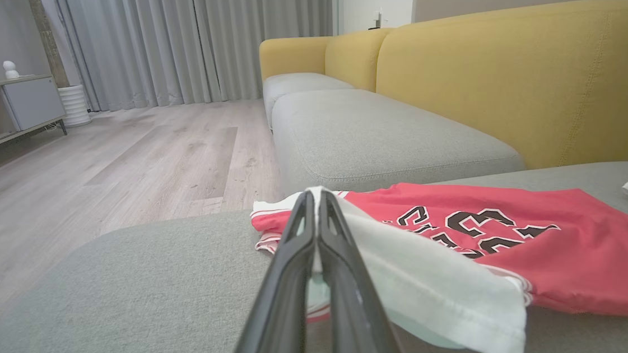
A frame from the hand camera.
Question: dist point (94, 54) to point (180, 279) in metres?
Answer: 3.78 m

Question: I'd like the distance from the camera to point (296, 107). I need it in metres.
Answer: 1.11 m

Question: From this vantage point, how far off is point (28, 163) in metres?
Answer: 1.68 m

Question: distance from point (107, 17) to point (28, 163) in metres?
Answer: 2.01 m

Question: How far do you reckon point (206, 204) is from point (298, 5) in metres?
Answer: 2.94 m

